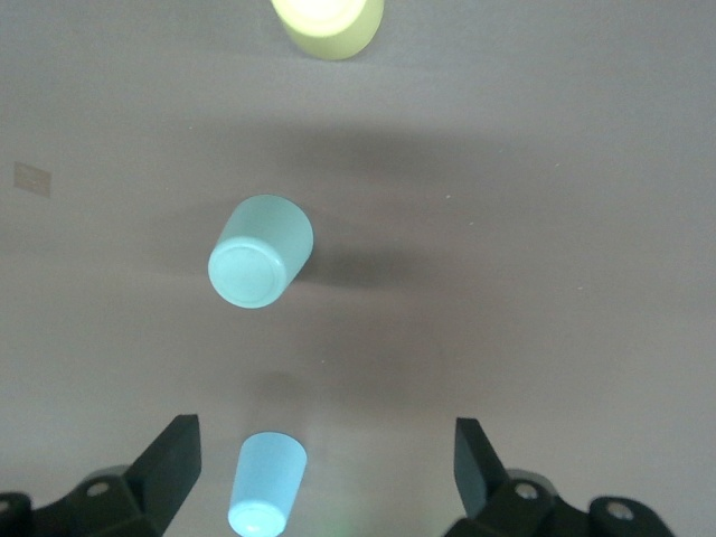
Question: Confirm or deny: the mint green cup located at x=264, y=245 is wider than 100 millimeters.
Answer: no

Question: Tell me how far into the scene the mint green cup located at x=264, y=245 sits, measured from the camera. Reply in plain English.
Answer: The mint green cup located at x=264, y=245 is at a depth of 301 millimeters.

